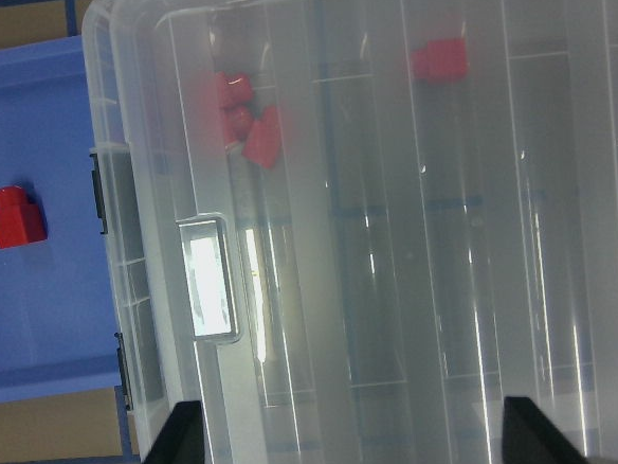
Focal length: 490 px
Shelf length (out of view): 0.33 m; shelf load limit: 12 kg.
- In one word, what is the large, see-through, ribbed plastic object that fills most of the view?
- Container
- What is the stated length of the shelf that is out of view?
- The stated length of the shelf is 0.33 m.
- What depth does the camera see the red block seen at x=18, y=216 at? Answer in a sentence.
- From the look of it, the red block seen at x=18, y=216 is 0.467 metres from the camera.
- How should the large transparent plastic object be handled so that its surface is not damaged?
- It should be gripped gently by its edge and kept away from sharp or abrasive objects, as clear plastic can scratch or crack.
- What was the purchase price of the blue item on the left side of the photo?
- The purchase price cannot be determined from the photo.
